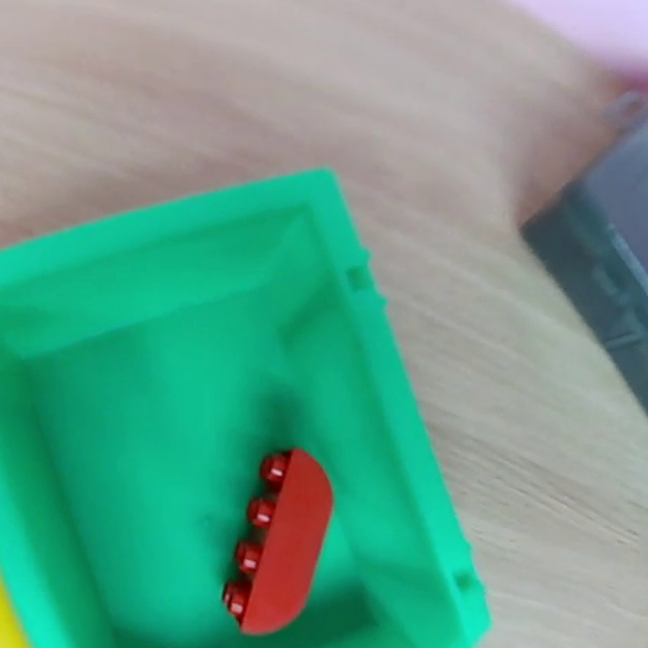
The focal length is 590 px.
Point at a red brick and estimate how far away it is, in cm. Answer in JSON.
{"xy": [282, 541], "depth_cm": 18.7}
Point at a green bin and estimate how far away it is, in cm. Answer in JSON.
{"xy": [151, 231], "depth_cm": 14.1}
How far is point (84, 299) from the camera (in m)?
0.16
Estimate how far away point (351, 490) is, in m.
0.20
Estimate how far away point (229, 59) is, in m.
0.23
